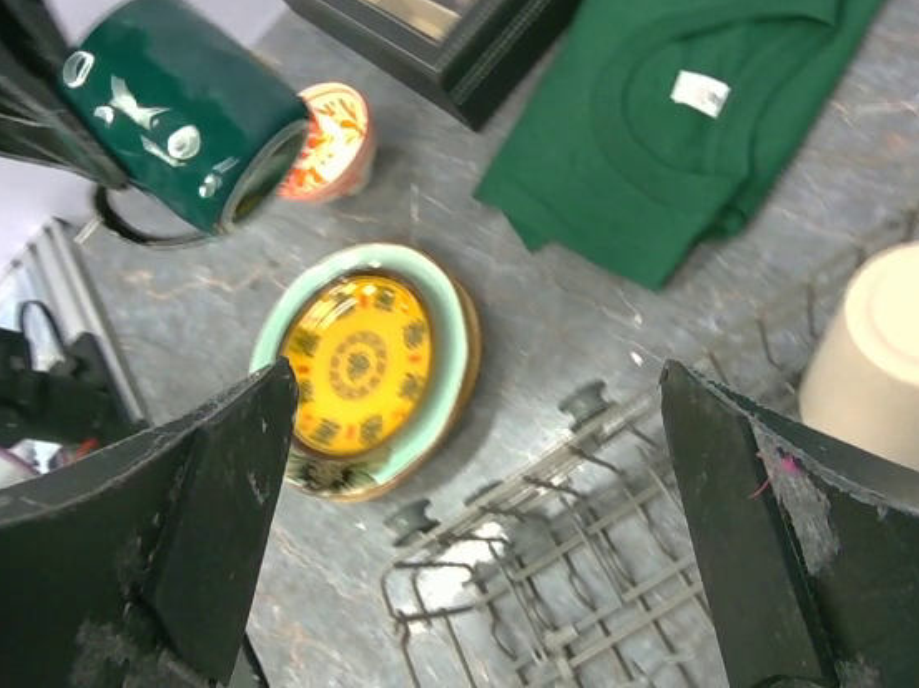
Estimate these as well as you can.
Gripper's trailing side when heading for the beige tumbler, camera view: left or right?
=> Left.
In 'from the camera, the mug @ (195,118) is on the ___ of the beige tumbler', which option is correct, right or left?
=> Left.
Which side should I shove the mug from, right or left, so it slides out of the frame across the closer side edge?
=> Right.
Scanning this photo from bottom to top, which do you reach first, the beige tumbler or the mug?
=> The beige tumbler.
